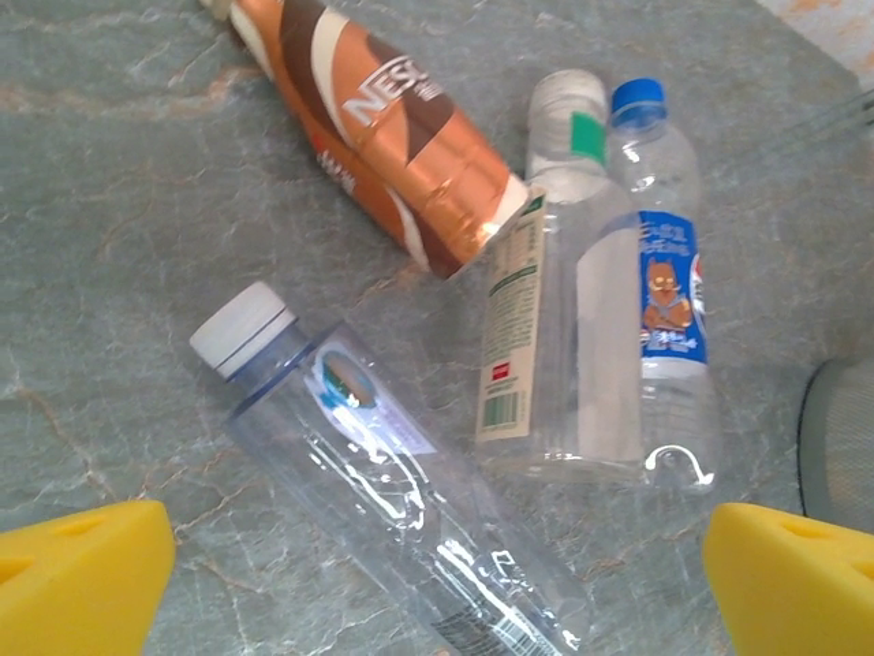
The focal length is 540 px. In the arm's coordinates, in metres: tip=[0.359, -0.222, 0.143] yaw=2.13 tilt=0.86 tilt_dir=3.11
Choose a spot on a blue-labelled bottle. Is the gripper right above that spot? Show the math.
Blue-labelled bottle: at (384, 484)
Spot straight below the gripper: (253, 491)
Gap right in the image ~ 0.030 m
Gap up in the image ~ 0.003 m
Image right, in the arm's axes = (cos(yaw), sin(yaw)) = (cos(2.13), sin(2.13)) = (-0.531, 0.848)
Image up, in the arm's axes = (-sin(yaw), cos(yaw)) = (-0.848, -0.531)
Move = gap right * image right + gap up * image up = 0.030 * (-0.531, 0.848) + 0.003 * (-0.848, -0.531) = (-0.018, 0.024) m
Target = tip + move = (0.359, -0.222) + (-0.018, 0.024) = (0.341, -0.198) m
Length of the move = sqrt((-0.018)**2 + 0.024**2) = 0.030 m
Lined up (within 0.02 m)? 0.030 >= 0.02, so no
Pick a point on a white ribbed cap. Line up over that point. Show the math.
White ribbed cap: at (256, 315)
Spot straight below the gripper: (253, 491)
Gap right in the image ~ -0.013 m
Gap up in the image ~ 0.057 m
Image right, in the arm's axes = (cos(yaw), sin(yaw)) = (cos(2.13), sin(2.13)) = (-0.531, 0.848)
Image up, in the arm's axes = (-sin(yaw), cos(yaw)) = (-0.848, -0.531)
Move = gap right * image right + gap up * image up = -0.013 * (-0.531, 0.848) + 0.057 * (-0.848, -0.531) = (-0.041, -0.041) m
Target = tip + move = (0.359, -0.222) + (-0.041, -0.041) = (0.318, -0.263) m
Length of the move = sqrt((-0.041)**2 + (-0.041)**2) = 0.058 m
Already lined up (within 0.02 m)? 0.058 >= 0.02, so no
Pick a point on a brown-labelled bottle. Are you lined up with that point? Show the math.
Brown-labelled bottle: at (387, 133)
Spot straight below the gripper: (253, 491)
Gap right in the image ~ 0.027 m
Gap up in the image ~ 0.128 m
Image right, in the arm's axes = (cos(yaw), sin(yaw)) = (cos(2.13), sin(2.13)) = (-0.531, 0.848)
Image up, in the arm's axes = (-sin(yaw), cos(yaw)) = (-0.848, -0.531)
Move = gap right * image right + gap up * image up = 0.027 * (-0.531, 0.848) + 0.128 * (-0.848, -0.531) = (-0.123, -0.045) m
Target = tip + move = (0.359, -0.222) + (-0.123, -0.045) = (0.236, -0.267) m
Length of the move = sqrt((-0.123)**2 + (-0.045)**2) = 0.131 m
Lined up (within 0.02 m)? 0.131 >= 0.02, so no
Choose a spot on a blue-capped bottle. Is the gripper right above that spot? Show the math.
Blue-capped bottle: at (653, 163)
Spot straight below the gripper: (253, 491)
Gap right in the image ~ 0.191 m
Gap up in the image ~ 0.165 m
Image right, in the arm's axes = (cos(yaw), sin(yaw)) = (cos(2.13), sin(2.13)) = (-0.531, 0.848)
Image up, in the arm's axes = (-sin(yaw), cos(yaw)) = (-0.848, -0.531)
Move = gap right * image right + gap up * image up = 0.191 * (-0.531, 0.848) + 0.165 * (-0.848, -0.531) = (-0.241, 0.074) m
Target = tip + move = (0.359, -0.222) + (-0.241, 0.074) = (0.118, -0.148) m
Length of the move = sqrt((-0.241)**2 + 0.074**2) = 0.252 m
Lined up (within 0.02 m)? 0.252 >= 0.02, so no
